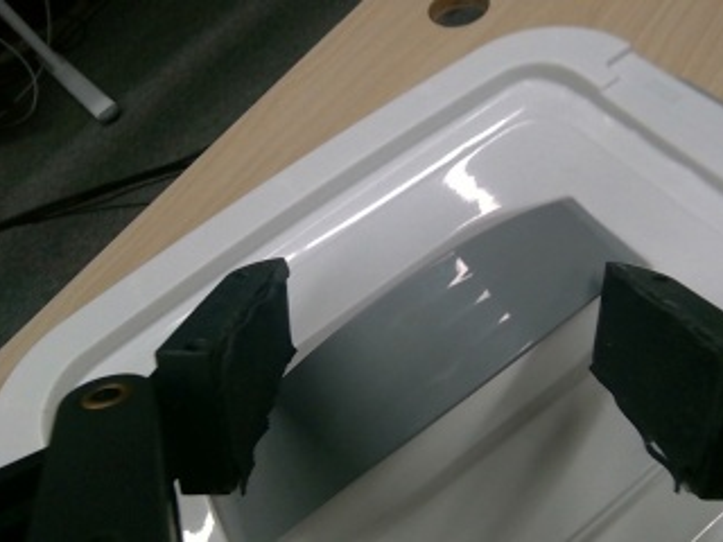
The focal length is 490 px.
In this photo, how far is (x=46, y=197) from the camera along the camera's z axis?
1.429m

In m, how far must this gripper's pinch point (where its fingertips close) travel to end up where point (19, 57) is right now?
2.022

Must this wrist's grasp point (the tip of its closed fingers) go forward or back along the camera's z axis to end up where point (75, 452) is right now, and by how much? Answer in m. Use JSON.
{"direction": "back", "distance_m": 0.055}

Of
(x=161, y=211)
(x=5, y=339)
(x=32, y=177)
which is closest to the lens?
(x=161, y=211)

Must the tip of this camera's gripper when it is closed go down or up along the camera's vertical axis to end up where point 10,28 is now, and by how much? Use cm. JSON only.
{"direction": "up", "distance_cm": 76.3}

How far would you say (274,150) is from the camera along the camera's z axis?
1.214 feet

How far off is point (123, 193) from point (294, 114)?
1131mm

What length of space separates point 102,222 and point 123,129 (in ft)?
1.075

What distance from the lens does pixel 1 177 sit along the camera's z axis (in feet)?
5.006

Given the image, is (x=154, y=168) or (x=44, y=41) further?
(x=44, y=41)

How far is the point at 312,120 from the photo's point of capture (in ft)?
1.227

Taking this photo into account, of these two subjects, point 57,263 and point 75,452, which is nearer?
point 75,452

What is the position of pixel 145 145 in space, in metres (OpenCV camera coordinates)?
(-0.598, -0.351, 1.420)

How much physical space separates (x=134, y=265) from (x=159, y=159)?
1.138 meters

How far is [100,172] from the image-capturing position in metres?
1.416

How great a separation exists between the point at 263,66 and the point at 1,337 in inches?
38.06

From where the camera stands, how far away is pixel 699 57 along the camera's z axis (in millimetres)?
307

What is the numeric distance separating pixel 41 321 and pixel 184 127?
46.54 inches

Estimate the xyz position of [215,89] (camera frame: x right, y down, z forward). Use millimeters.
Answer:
(-419, -528, 1460)

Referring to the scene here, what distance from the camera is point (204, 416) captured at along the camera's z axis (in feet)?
0.238

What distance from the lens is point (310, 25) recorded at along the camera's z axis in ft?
4.876

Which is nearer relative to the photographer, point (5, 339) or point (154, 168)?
point (5, 339)

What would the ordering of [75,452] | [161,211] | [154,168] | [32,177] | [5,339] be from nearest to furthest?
1. [75,452]
2. [161,211]
3. [5,339]
4. [154,168]
5. [32,177]

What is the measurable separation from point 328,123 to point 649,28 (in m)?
0.239

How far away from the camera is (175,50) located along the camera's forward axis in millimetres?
1607

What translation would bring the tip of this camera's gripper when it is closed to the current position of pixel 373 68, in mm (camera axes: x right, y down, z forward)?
(-9, -166, 271)

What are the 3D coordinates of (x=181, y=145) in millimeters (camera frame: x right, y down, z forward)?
(-486, -343, 1381)
